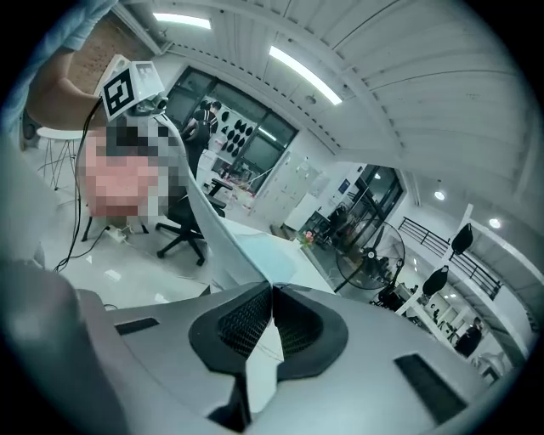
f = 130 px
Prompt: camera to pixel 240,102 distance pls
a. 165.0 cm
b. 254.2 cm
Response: b

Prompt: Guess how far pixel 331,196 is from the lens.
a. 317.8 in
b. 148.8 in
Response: b

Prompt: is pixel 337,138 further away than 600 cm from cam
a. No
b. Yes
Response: a

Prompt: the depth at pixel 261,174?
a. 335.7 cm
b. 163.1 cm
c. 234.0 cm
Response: a

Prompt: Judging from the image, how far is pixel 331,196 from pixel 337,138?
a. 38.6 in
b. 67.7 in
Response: b

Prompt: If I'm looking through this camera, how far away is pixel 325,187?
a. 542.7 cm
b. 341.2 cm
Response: b

